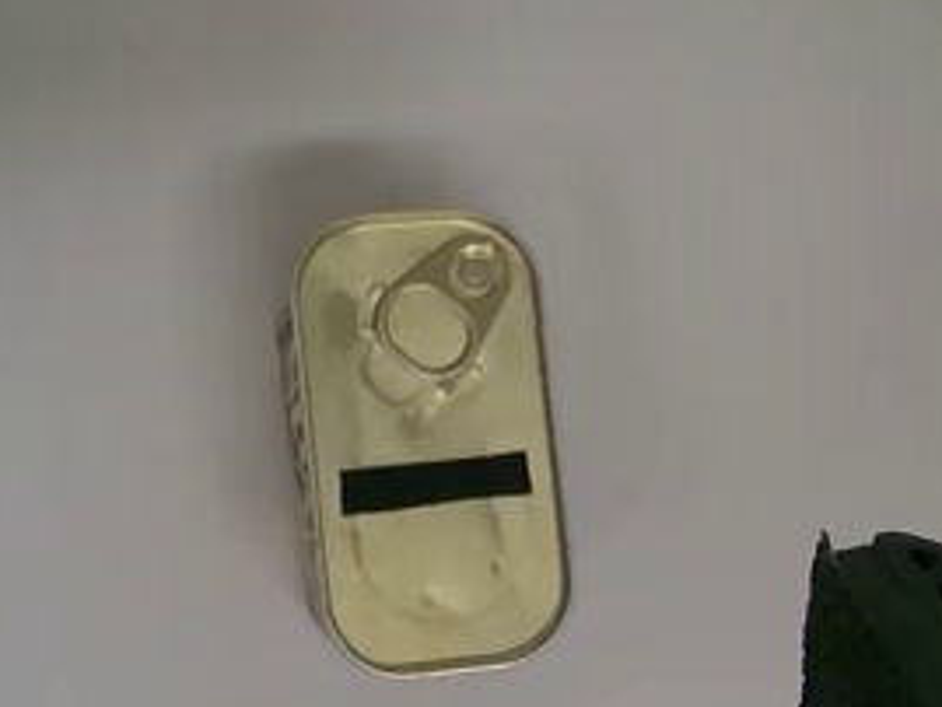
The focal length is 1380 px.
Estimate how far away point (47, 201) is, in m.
0.333
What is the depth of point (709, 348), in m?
0.365
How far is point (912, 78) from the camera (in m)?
0.381
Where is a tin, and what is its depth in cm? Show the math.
Pixel: (432, 442)
Endpoints: (397, 211), (448, 670)
Size in pixels = sqrt((448 - 397)**2 + (670 - 211)**2) = 462 px
True size ~ 10.1 cm
Distance from the camera = focal length * true size / size in pixels = 1380 * 10.1 / 462 = 30.2 cm
